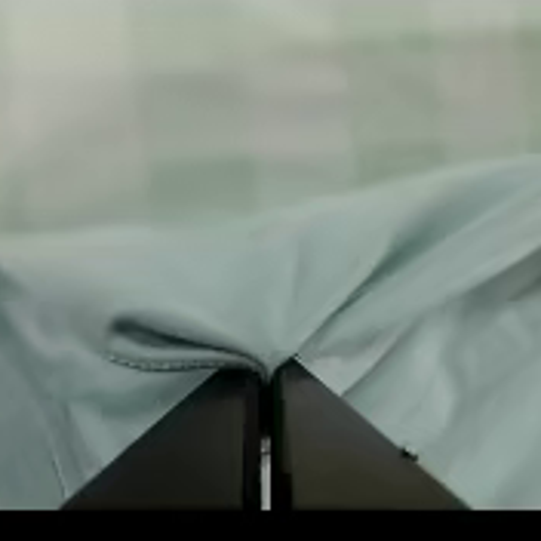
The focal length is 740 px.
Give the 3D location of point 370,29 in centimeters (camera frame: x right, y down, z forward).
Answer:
(3.8, -9.3, 28.3)

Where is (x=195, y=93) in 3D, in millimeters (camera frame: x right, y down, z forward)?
(-26, -62, 259)

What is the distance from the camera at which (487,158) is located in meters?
0.295

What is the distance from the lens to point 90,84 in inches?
9.78

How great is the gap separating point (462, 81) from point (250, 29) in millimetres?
88

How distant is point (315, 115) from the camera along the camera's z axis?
272 millimetres

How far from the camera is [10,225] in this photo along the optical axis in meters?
0.238

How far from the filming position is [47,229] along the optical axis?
241 millimetres

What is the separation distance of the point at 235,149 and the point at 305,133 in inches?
1.10

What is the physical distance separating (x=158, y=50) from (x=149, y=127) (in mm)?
28

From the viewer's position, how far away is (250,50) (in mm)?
267

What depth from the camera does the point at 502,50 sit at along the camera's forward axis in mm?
301

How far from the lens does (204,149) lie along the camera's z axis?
25.8cm

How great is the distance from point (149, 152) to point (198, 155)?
17 millimetres

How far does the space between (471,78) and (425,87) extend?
0.071 feet

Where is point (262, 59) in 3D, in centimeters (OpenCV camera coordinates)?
(-0.3, -7.7, 26.8)

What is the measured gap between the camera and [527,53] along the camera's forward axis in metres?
0.304

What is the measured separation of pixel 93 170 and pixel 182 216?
0.110 feet
